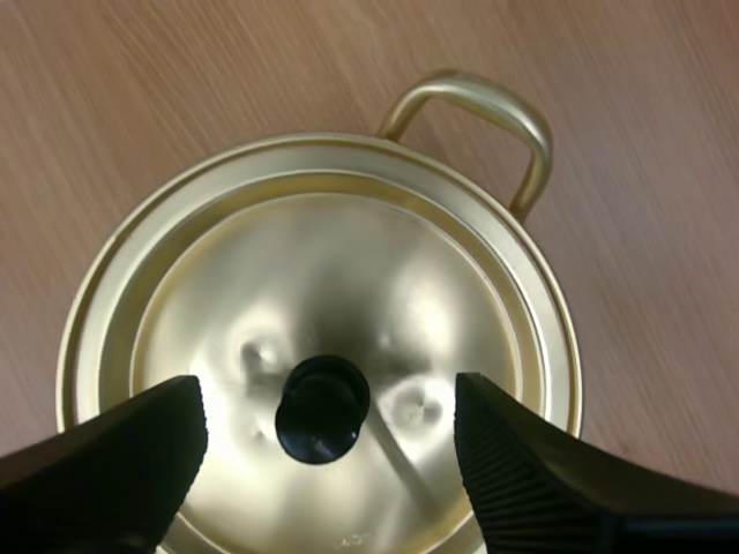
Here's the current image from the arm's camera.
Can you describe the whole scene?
The view looks down at a shiny gold-coloured pot with its lid on, resting on a brown wood-grain surface. The lid has a black knob, and a looped metal handle sticks out at the upper right. Two dark gripper fingers come in from the lower left and lower right.
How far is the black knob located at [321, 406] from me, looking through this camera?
0.124 m.
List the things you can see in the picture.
A gold-coloured pot with a handle, its lid with a black knob, a wood-grain surface and two dark gripper fingers.
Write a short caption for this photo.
A robot gripper reaches over a gold-coloured lidded pot on a wooden surface.
